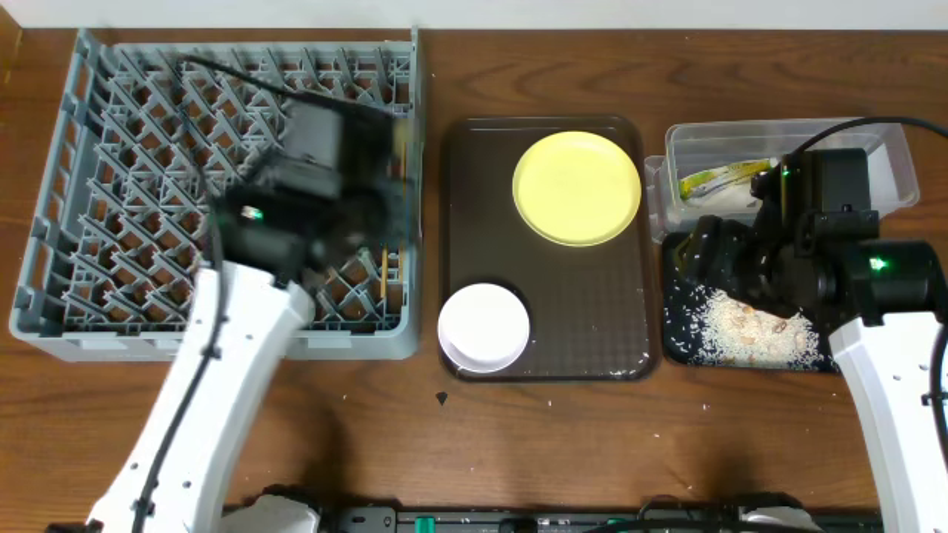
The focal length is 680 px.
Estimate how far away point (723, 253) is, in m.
0.635
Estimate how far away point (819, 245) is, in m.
0.493
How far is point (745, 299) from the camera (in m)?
0.640
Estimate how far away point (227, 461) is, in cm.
43.2
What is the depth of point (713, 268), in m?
0.633
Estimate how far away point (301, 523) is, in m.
0.651
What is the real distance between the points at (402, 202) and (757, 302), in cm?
34.8
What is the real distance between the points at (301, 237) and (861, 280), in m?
0.378
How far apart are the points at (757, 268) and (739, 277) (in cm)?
3.0
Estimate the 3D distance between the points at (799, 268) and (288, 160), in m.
0.386
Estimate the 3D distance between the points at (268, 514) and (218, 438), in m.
0.239
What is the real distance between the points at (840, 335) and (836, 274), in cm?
4.3
